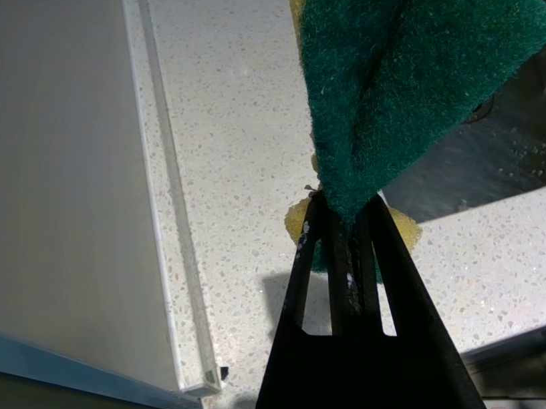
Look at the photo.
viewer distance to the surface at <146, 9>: 0.47 metres
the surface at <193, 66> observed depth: 0.44 metres
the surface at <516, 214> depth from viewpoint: 0.32 metres
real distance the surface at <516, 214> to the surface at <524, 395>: 0.82 metres
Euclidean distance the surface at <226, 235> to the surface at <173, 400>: 0.13 metres
